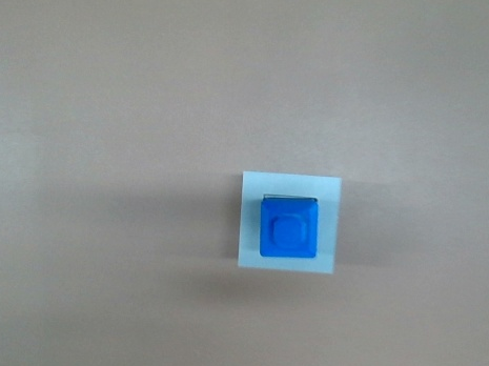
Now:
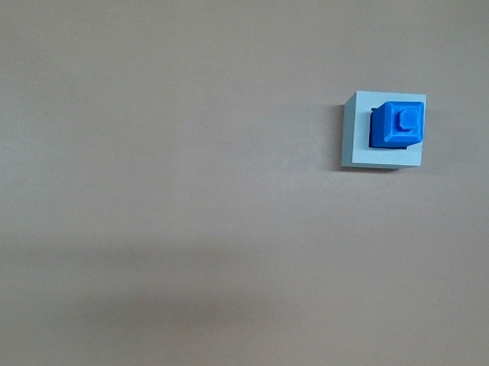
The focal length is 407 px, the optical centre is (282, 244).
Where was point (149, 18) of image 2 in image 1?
[5, 67]
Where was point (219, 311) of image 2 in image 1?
out of view
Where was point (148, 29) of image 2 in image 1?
[4, 82]
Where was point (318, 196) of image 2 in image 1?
[215, 291]
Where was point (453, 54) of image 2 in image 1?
[394, 114]
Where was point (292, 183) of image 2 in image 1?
[183, 275]
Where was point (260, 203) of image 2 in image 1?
[142, 298]
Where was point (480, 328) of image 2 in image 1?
out of view
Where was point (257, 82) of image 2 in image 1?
[138, 149]
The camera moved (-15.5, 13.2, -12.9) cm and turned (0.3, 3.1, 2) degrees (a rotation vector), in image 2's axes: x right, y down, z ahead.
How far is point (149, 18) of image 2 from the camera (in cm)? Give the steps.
Match in image 1: (5, 67)
Lens distortion: small
With the camera's turn undone = (5, 67) rotated by (-0.3, -3.1, -2) degrees = (-34, 73)
Shift in x = -34 - 149 = -183 px
Pixels from centre = -34 - 282 = -316 px
Depth = (focal length * move right - pixels from centre * move ahead) / shift = (407 * (-15.5) - (-316) * (-12.9)) / (-183) = (-6308.5 - 4076.4) / (-183) = -10384.9 / (-183) = 56.7 cm
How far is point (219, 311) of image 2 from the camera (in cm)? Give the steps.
Match in image 1: out of view, so can't triangulate
Depth ≈ 61.0 cm
